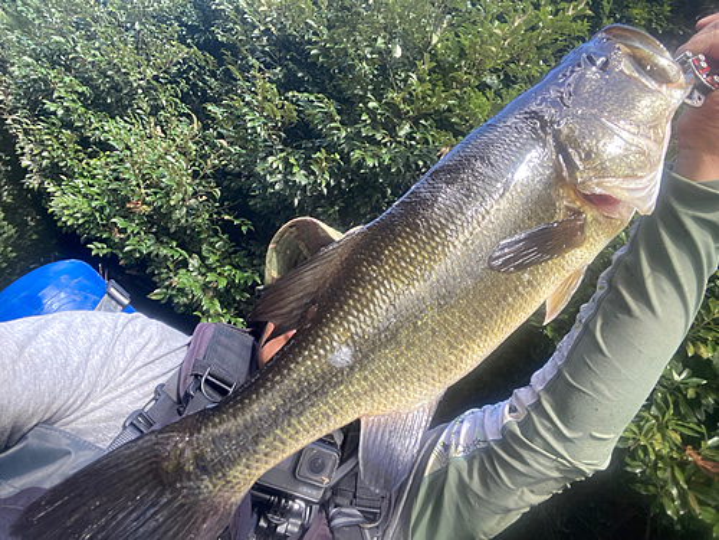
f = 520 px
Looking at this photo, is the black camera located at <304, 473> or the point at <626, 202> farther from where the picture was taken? the black camera located at <304, 473>
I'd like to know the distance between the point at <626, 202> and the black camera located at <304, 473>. approximately 29.2 centimetres
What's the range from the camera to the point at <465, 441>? approximately 41.1 centimetres
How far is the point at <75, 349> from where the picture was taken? approximately 41.7 centimetres
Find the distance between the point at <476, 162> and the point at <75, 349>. approximately 34.2 centimetres
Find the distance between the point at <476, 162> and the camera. approximately 33.1 centimetres
